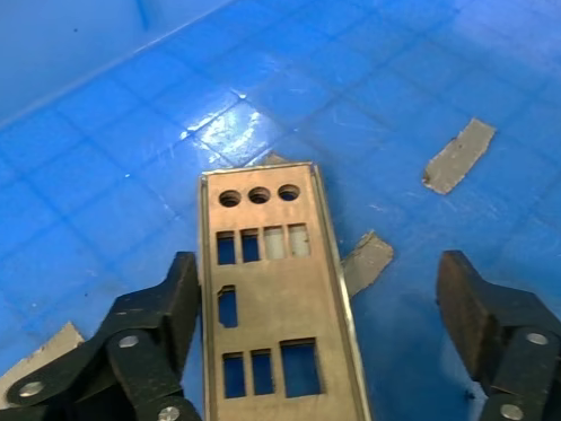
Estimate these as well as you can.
The width of the tape strip is 1.2 centimeters.
The tape strip sits 16.7 centimeters from the camera.
